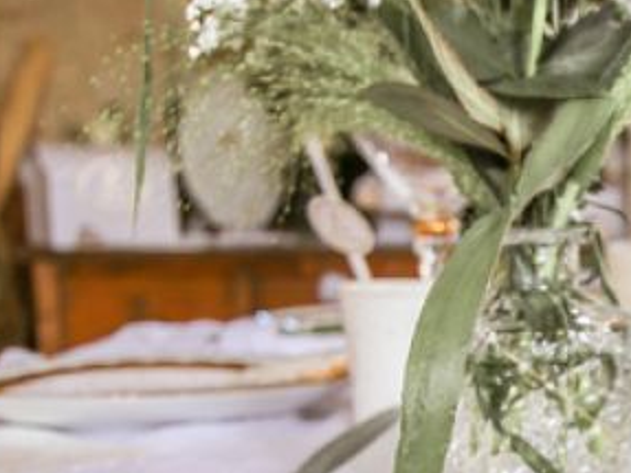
Query: Compute the real length of the white cup at pixel (379, 337).
A) 12 centimeters B) 8 centimeters
Result: B)
Query: How far is the white cup at pixel (379, 337) from where the picture was taken?
A) 125 centimeters B) 78 centimeters
Result: A)
